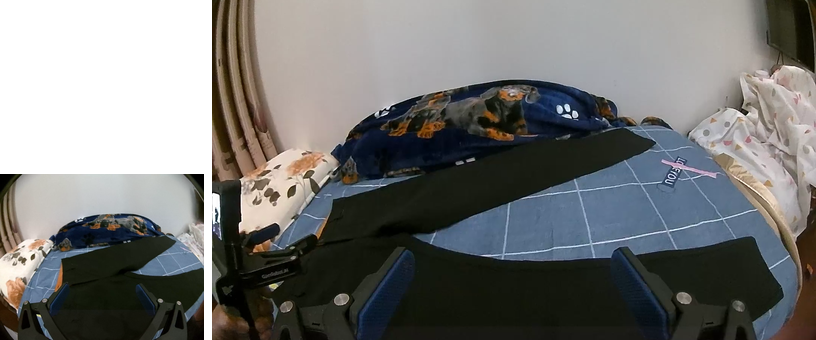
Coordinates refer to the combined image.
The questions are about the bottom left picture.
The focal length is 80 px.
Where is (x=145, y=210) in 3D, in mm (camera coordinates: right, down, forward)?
(370, -430, 495)

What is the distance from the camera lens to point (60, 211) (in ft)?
1.545

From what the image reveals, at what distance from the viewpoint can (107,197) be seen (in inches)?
17.49

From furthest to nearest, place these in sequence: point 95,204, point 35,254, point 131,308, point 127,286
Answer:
point 95,204 > point 35,254 > point 127,286 > point 131,308

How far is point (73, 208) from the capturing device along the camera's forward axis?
0.475 m

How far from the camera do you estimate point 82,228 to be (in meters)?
0.454

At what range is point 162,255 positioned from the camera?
13.25 inches

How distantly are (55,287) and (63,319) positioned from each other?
0.472 ft

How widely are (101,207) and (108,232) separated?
0.248m

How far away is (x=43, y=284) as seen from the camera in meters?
0.269

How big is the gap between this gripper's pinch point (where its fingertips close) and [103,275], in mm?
138

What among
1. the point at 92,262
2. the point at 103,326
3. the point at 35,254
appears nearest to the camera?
the point at 103,326

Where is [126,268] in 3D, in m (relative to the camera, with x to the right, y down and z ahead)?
(0.090, 0.029, 0.276)

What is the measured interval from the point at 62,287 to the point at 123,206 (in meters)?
0.639

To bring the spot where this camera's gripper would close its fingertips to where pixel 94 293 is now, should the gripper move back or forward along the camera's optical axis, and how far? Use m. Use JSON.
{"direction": "forward", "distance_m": 0.072}

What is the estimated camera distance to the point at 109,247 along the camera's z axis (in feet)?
1.383

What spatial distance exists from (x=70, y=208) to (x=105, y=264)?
1.701 feet

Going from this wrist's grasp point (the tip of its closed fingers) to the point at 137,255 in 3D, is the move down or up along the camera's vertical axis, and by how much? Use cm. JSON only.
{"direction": "up", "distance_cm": 5.9}

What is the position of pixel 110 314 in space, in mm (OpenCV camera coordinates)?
(21, 134, 160)

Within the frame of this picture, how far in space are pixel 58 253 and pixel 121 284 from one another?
1.485 feet

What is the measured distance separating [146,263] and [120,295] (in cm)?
20.4

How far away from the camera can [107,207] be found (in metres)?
0.493

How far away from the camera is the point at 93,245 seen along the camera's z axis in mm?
457

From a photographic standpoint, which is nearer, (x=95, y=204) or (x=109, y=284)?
(x=109, y=284)

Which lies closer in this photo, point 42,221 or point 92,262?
point 92,262

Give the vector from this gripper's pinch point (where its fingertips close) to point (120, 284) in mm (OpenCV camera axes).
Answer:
(55, 38, 96)

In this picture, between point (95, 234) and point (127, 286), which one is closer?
point (127, 286)
